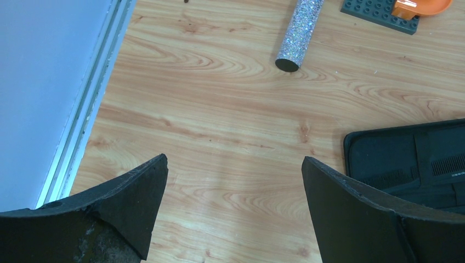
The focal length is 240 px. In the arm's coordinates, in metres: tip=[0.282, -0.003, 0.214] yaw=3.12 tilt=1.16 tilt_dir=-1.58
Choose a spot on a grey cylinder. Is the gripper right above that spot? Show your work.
Grey cylinder: at (294, 46)
Going straight down, the gripper lands at: (236, 182)
Gap right in the picture ≈ 0.085 m
Gap up in the picture ≈ 0.199 m
Picture right, in the arm's axes = (cos(yaw), sin(yaw)) = (cos(3.12), sin(3.12)) = (-1.000, 0.022)
Picture up, in the arm's axes = (-sin(yaw), cos(yaw)) = (-0.022, -1.000)
Move = gap right · picture right + gap up · picture up = 0.085 · (-1.000, 0.022) + 0.199 · (-0.022, -1.000) = (-0.089, -0.197) m
Target = tip + move = (0.282, -0.003) + (-0.089, -0.197) = (0.193, -0.200) m
Distance to move = √((-0.089)² + (-0.197)²) = 0.216 m
Lined up (within 0.02 m)? 0.216 ≥ 0.02, so no
